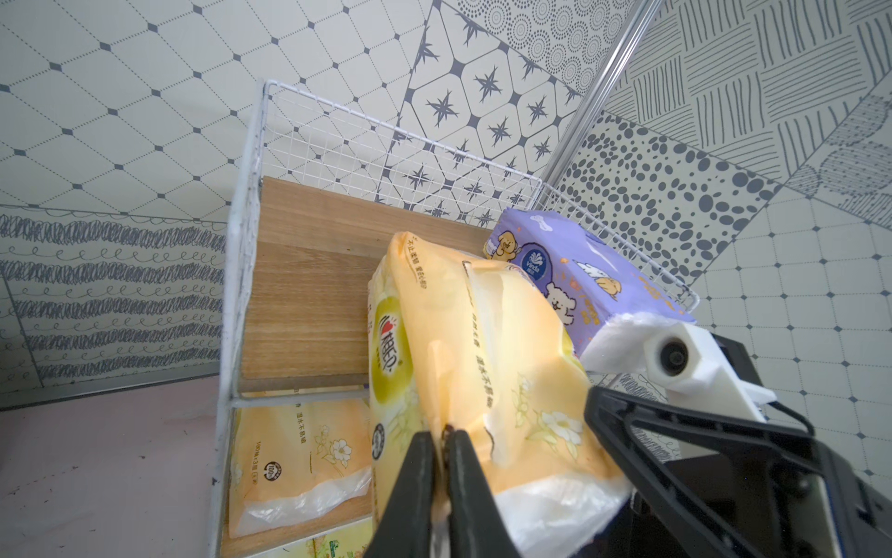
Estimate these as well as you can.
Input: In the camera's picture, would you move the gripper up or down to point at the pale orange tissue pack at (482, 338)?
Output: The gripper, to aim squarely at the pale orange tissue pack at (482, 338), must move in the image up.
Input: What advance is still needed to bring the fingertips level with the lavender pack at (579, 269)?
Output: Projected onto the approach axis, the distance from the fingertips to the lavender pack at (579, 269) comes to 12.6 cm.
Input: Operator check: the pale orange tissue pack at (482, 338) left or right of TCP?
Output: Horizontally, the pale orange tissue pack at (482, 338) is offset from the gripper to the right.
Input: Is the lavender pack at (579, 269) sitting left or right of the fingertips?
Output: Relative to my fingers, the lavender pack at (579, 269) is on my right.
Input: Tool tip moves 2 cm along its heading. Still short of the pale orange tissue pack at (482, 338) afterwards?
Output: Yes
